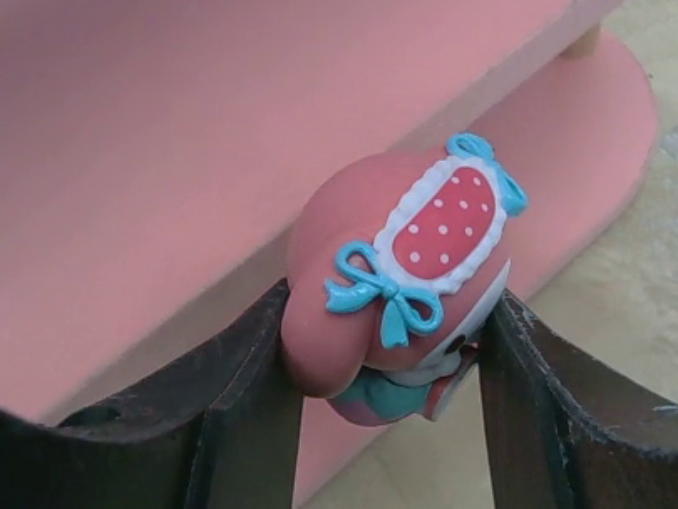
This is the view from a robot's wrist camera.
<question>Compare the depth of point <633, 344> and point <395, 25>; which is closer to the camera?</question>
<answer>Point <395, 25>.</answer>
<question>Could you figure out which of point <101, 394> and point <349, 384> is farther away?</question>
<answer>Point <101, 394>.</answer>
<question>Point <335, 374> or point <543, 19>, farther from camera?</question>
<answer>Point <543, 19>.</answer>
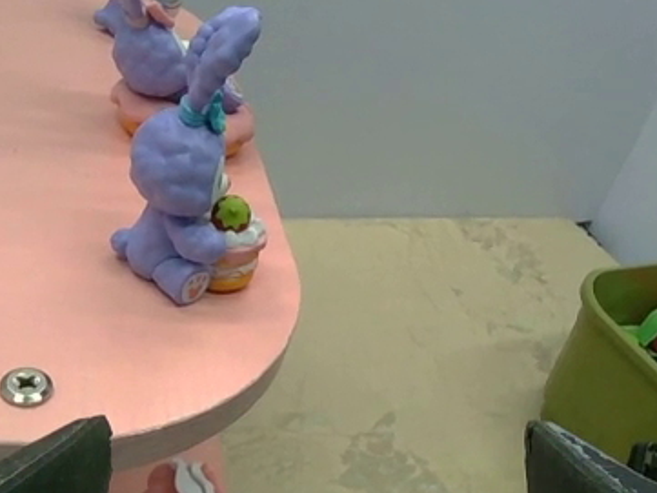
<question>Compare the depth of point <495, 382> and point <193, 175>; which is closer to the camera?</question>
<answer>Point <193, 175>.</answer>
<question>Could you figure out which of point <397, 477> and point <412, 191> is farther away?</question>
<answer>Point <412, 191>.</answer>
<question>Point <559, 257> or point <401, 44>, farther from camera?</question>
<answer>Point <559, 257>.</answer>
